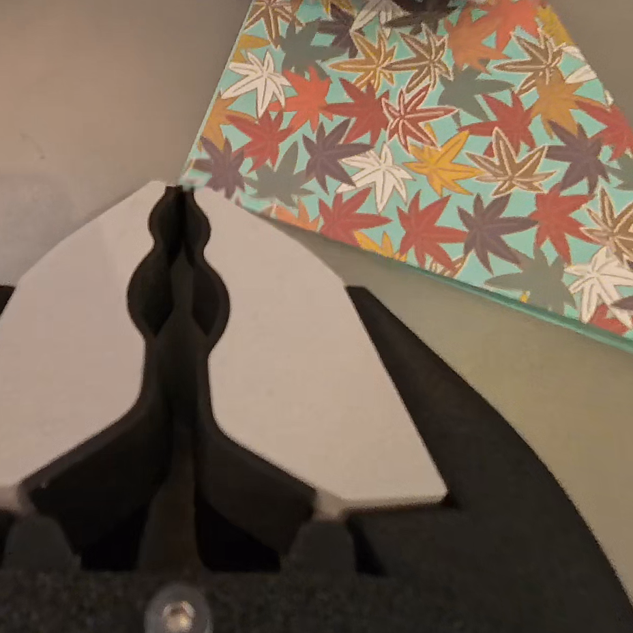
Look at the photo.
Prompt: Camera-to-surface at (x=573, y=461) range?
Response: ~6.1 inches

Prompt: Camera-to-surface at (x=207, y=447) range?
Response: ~2.8 inches

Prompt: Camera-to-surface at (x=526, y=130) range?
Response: ~6.1 inches

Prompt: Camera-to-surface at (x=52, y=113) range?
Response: ~5.3 inches

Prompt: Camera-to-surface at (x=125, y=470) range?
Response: ~2.7 inches

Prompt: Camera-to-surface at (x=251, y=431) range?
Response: ~2.9 inches

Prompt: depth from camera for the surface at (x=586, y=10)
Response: ~6.2 inches

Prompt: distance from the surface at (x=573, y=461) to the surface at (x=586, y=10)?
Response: ~4.5 inches

